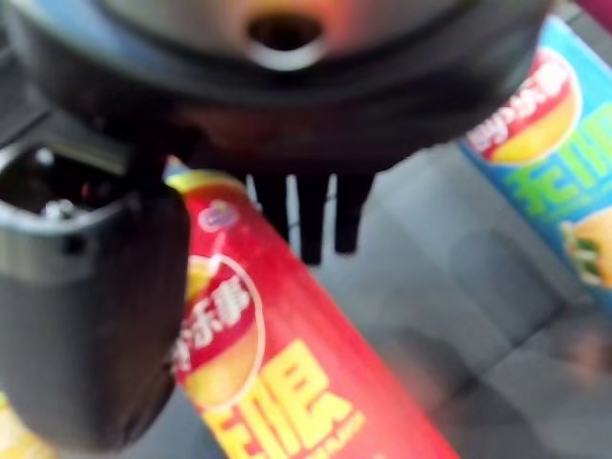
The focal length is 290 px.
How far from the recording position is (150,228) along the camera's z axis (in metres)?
0.07

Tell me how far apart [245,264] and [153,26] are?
7.2 cm

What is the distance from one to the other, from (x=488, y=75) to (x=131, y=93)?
5.9cm

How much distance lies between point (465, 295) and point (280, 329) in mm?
221

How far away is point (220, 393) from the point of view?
9.6 centimetres

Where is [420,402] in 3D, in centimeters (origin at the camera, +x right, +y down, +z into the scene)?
(9.5, 13.4, 23.9)

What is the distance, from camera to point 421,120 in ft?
0.18

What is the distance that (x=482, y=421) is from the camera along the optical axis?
0.18 meters

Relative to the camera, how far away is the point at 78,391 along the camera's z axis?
7.7 cm

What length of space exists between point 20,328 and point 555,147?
19.5 cm

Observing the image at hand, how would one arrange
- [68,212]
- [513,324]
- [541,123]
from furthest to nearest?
1. [513,324]
2. [541,123]
3. [68,212]

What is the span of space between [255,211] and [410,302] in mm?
197

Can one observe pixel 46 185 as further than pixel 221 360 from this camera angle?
No

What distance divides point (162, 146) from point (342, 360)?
0.267 feet

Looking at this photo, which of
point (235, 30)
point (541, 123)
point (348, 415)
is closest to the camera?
point (235, 30)

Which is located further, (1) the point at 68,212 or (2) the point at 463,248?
(2) the point at 463,248

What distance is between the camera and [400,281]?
26.4 cm

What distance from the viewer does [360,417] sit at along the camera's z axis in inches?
3.54

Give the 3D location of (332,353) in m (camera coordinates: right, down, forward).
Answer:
(0.009, 0.038, 0.096)

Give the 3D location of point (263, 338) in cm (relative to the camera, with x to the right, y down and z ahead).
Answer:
(-1.4, 3.2, 9.4)

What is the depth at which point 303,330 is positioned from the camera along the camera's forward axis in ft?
0.32

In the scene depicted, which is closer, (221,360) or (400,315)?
(221,360)

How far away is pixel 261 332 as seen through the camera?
0.09m
